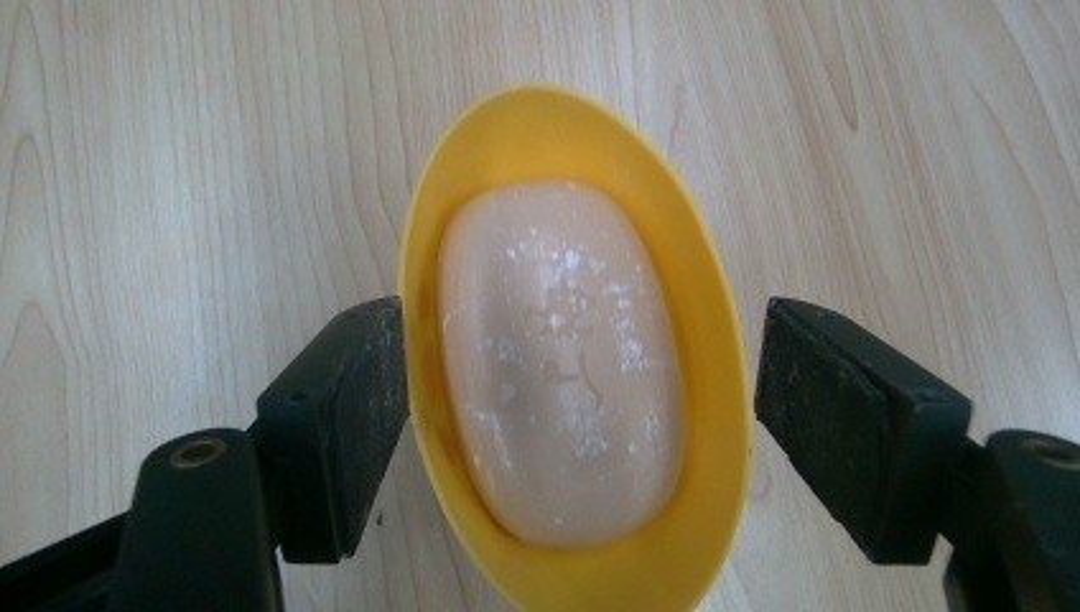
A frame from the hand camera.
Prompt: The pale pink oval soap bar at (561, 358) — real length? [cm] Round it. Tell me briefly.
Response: Around 8 centimetres, longest side.

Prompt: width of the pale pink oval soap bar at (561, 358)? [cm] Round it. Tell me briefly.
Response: 5 centimetres, roughly.

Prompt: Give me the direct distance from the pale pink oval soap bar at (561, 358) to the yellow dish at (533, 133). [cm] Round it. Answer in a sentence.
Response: The distance is about 6 centimetres.

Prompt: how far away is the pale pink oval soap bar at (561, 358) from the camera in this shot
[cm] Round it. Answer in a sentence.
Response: The camera is 13 centimetres from the pale pink oval soap bar at (561, 358).

